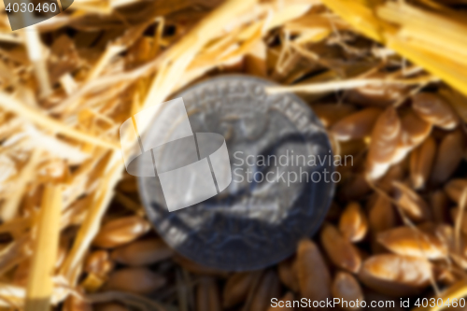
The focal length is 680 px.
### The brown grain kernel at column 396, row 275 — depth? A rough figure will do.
around 0.08 m

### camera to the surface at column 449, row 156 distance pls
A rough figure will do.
around 0.08 m

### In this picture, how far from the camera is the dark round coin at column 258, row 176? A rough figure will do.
around 0.08 m

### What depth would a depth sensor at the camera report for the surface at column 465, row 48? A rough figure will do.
around 0.07 m

